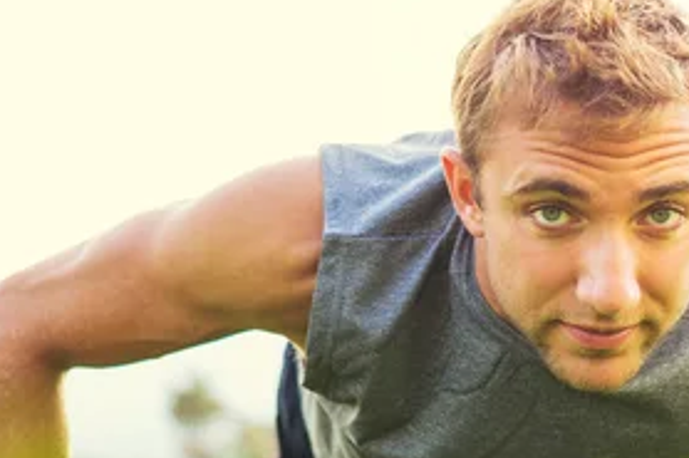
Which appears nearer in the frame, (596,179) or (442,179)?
(596,179)

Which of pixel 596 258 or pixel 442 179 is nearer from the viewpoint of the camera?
pixel 596 258

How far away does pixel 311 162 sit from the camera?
3928mm

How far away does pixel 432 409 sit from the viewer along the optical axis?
12.3 ft

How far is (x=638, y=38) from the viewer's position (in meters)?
3.39

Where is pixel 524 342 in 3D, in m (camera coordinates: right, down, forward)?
(0.48, 0.31, 3.55)

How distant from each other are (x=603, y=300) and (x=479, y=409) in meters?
0.74

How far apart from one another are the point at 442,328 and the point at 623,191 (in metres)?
0.79

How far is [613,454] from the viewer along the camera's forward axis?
3741mm

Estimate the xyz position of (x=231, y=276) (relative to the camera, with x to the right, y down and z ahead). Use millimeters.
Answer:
(-317, 134, 3773)

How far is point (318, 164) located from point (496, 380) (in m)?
0.83

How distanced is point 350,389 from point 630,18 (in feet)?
4.24

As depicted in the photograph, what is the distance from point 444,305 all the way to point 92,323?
104cm

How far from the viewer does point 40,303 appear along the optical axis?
400 centimetres

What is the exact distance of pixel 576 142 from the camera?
3.20 meters

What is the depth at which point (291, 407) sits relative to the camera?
5046 millimetres

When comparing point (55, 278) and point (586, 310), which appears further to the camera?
point (55, 278)

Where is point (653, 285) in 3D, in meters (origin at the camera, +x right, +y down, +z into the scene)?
(0.74, 0.14, 3.16)

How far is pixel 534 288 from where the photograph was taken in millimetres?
3245

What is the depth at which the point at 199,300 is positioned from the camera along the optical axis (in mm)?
3843

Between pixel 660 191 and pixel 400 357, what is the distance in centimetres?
94
